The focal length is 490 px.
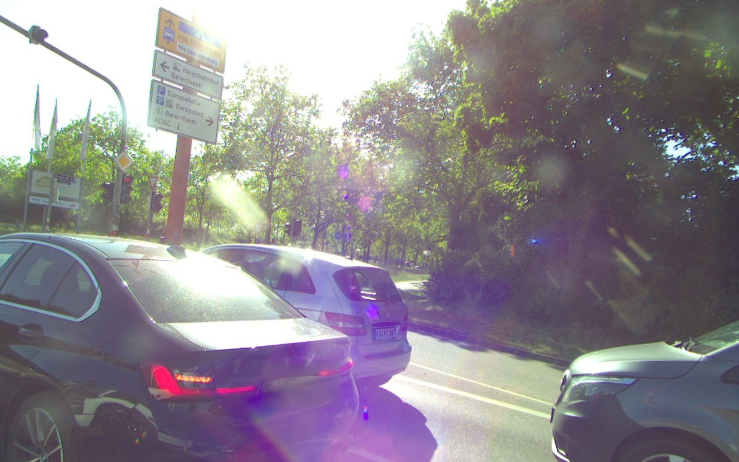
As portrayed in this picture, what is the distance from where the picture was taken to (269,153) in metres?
33.6

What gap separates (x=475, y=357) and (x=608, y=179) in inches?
216

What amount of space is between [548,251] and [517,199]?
3901 millimetres

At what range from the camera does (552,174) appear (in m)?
12.1

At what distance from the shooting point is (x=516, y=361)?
10.4 meters

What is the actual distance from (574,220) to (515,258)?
4.16m

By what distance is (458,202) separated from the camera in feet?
110

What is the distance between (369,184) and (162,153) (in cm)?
5683

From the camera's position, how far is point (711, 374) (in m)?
3.35

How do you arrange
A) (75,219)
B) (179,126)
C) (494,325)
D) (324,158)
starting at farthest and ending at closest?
(75,219), (324,158), (494,325), (179,126)

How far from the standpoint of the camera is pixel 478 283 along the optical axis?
16.2 meters

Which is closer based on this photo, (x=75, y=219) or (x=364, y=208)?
(x=364, y=208)

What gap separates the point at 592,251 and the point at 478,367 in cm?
930

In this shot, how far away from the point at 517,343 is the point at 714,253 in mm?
7408

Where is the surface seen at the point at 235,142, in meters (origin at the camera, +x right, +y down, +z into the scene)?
(-9.31, -5.89, 34.43)

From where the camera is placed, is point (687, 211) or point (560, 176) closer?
point (560, 176)

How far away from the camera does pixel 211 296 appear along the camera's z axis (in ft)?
9.64

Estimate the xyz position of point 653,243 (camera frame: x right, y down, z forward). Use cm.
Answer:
(873, 38, 1562)

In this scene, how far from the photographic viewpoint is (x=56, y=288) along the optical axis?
2.78 m

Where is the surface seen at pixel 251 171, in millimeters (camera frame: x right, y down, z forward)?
(-9210, -4442, 38607)

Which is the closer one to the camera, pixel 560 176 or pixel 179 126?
pixel 560 176

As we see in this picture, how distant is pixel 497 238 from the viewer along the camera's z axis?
23.3 meters

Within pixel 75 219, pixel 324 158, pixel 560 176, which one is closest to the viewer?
pixel 560 176
